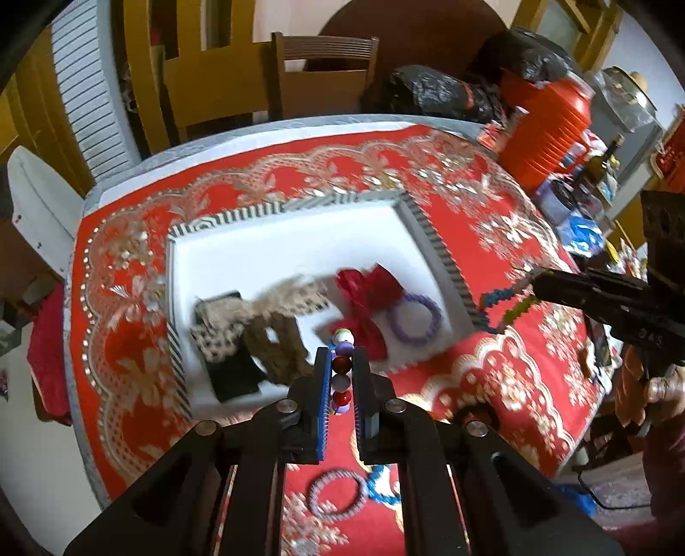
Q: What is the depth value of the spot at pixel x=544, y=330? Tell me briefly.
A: The spot at pixel x=544, y=330 sits about 336 mm away.
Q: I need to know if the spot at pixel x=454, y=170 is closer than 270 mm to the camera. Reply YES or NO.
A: NO.
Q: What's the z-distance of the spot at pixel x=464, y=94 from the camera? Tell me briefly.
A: Approximately 720 mm.
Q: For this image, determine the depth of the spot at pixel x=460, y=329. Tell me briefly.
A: Looks like 304 mm.
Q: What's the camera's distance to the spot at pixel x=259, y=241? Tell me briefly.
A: Looks like 318 mm.
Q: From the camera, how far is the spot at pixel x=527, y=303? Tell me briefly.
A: Its depth is about 161 mm.
